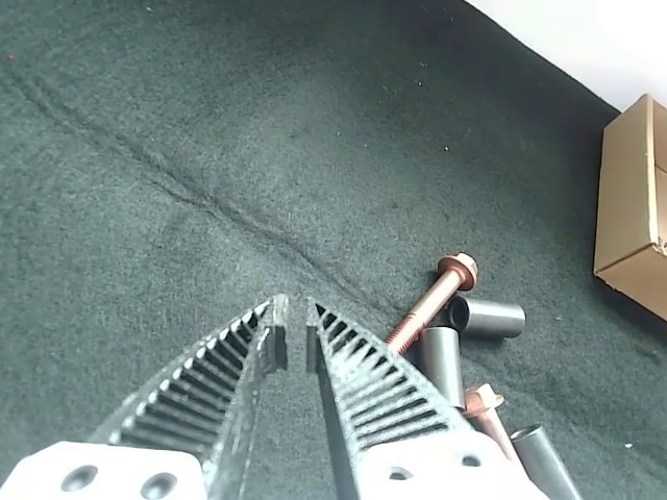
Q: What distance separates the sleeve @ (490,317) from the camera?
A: Around 208 millimetres.
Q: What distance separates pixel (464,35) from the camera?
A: Around 329 millimetres.
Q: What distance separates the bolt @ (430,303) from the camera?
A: Around 205 millimetres.
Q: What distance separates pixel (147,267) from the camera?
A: Around 173 millimetres.
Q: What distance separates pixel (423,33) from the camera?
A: Around 310 millimetres.
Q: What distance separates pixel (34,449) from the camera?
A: Around 137 millimetres.
